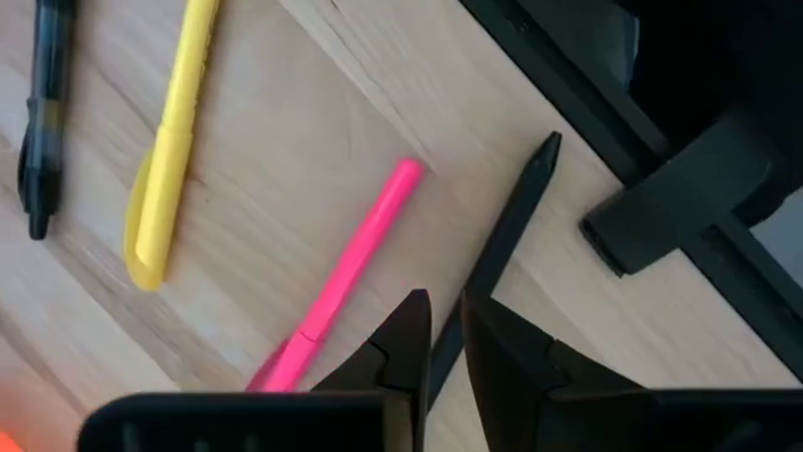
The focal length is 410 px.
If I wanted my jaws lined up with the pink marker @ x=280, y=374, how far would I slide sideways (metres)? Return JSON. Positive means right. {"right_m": -0.060}
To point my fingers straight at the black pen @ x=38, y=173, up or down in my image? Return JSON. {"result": "up"}
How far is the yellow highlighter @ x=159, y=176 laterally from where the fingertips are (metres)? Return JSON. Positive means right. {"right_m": -0.103}
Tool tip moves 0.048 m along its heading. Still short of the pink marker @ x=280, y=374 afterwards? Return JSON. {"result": false}
